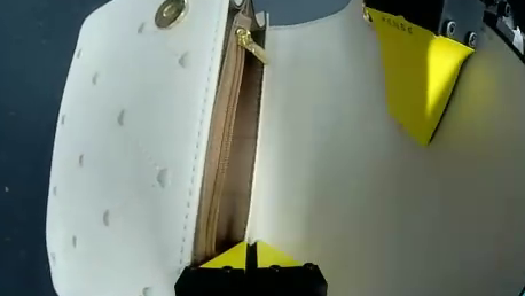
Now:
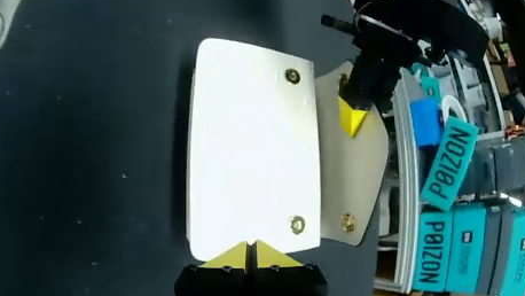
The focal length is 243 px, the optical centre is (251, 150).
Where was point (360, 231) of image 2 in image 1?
out of view
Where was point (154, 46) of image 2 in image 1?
[65, 24]
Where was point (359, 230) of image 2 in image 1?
out of view
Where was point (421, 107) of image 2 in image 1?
hidden
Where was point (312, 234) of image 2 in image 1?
out of view
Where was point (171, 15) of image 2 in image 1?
out of view
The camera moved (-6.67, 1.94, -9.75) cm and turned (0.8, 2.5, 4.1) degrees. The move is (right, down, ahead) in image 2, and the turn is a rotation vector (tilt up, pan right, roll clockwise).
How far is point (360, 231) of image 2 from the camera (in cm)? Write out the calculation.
Same point in image 1: out of view, so can't triangulate
Depth ≈ 20.9 cm
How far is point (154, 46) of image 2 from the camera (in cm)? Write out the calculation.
Same point in image 1: (65, 24)
Lens distortion: too large to triangulate
Depth ≈ 23.2 cm
